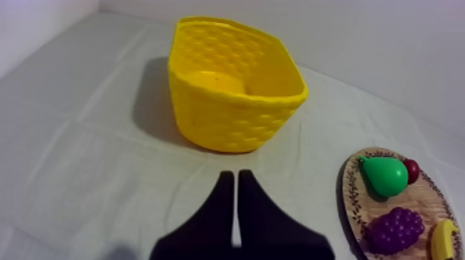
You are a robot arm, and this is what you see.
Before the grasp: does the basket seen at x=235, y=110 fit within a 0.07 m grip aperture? No.
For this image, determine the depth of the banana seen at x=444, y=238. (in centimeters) 32.5 cm.
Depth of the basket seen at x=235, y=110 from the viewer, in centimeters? 32.3 cm.
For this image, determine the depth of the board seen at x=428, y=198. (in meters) 0.443 m.
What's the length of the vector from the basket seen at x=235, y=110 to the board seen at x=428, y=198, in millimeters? 462 mm.
